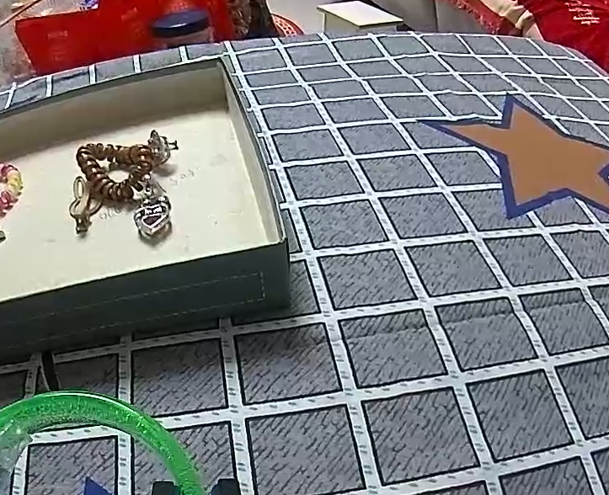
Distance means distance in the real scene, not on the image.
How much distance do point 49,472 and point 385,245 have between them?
17.8 centimetres

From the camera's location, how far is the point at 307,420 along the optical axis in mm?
178

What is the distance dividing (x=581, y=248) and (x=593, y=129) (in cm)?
16.0

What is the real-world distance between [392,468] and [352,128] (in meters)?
0.225

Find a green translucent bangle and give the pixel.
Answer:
(36,417)

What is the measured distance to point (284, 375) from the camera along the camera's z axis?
7.57 inches

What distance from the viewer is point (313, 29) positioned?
6.846 ft

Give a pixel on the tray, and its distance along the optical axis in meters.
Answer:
(70, 307), 0.189 meters

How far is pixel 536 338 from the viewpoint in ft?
0.673

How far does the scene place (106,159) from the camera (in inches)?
11.80

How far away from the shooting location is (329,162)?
30.1cm

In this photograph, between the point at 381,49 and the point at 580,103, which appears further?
the point at 381,49

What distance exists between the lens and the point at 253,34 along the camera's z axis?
95.0 centimetres

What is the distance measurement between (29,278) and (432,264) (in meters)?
0.196

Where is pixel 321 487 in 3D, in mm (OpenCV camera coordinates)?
(8, 78, 159)

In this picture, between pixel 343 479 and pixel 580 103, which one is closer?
pixel 343 479

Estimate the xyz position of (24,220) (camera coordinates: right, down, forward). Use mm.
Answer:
(-158, -21, 269)

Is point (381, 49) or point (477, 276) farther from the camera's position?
point (381, 49)

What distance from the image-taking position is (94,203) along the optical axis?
0.898 ft
